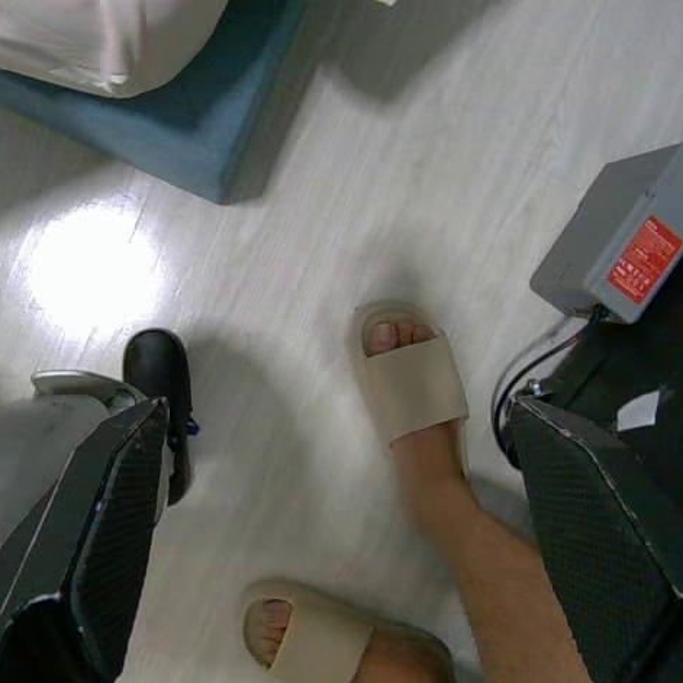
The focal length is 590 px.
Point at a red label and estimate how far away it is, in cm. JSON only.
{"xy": [646, 261], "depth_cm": 60.5}
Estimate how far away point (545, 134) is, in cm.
72.1
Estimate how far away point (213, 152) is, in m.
0.50
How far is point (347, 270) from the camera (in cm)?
70.6
